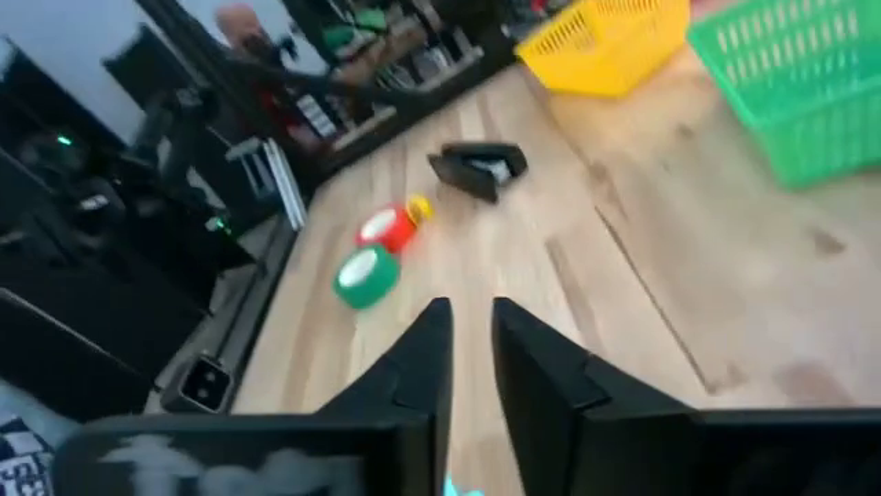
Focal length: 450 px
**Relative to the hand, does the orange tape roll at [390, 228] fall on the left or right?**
My answer: left.

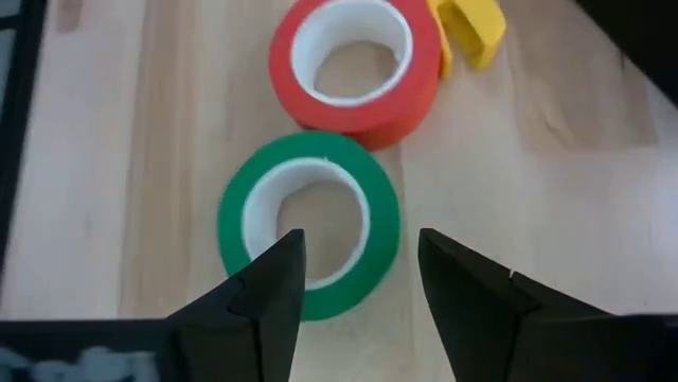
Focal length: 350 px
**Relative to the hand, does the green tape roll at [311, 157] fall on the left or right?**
My answer: left.

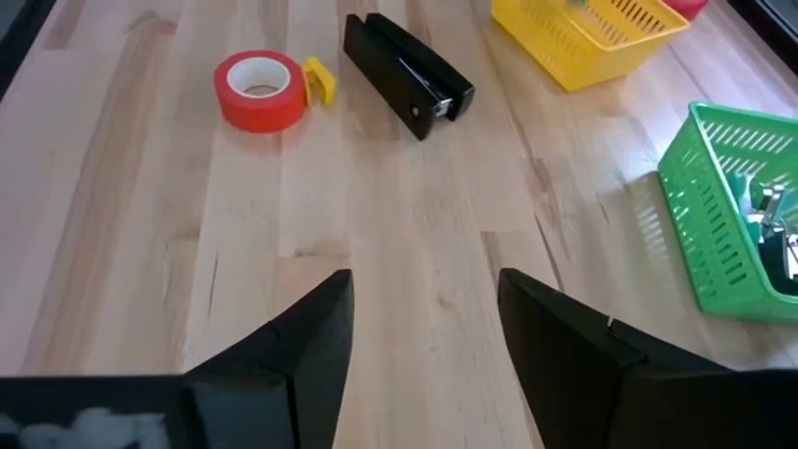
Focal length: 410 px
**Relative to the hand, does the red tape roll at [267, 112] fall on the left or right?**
My answer: left.

